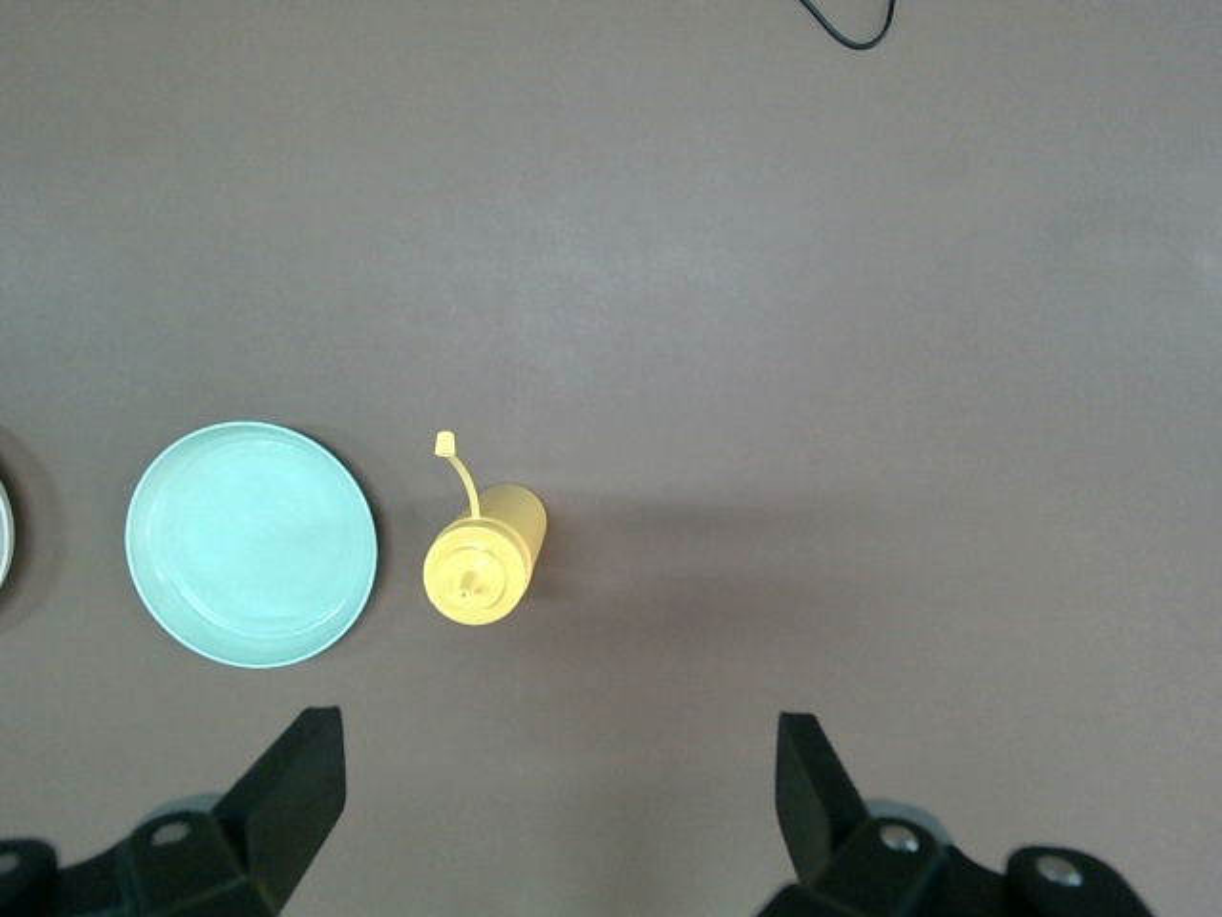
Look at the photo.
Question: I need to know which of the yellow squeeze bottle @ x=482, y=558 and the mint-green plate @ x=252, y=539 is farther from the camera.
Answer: The mint-green plate

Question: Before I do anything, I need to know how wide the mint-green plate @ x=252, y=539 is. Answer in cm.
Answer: 19.5 cm

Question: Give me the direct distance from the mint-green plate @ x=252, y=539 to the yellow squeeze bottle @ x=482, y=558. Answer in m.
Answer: 0.269 m

